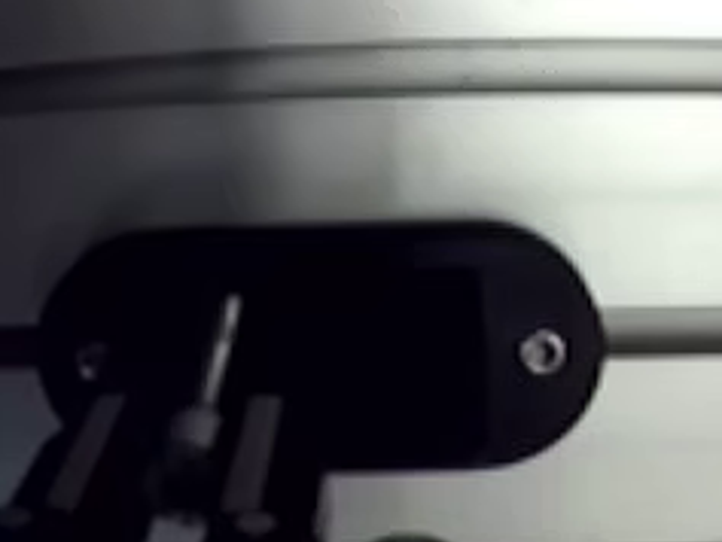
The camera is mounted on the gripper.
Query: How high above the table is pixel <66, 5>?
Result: about 0.0 centimetres
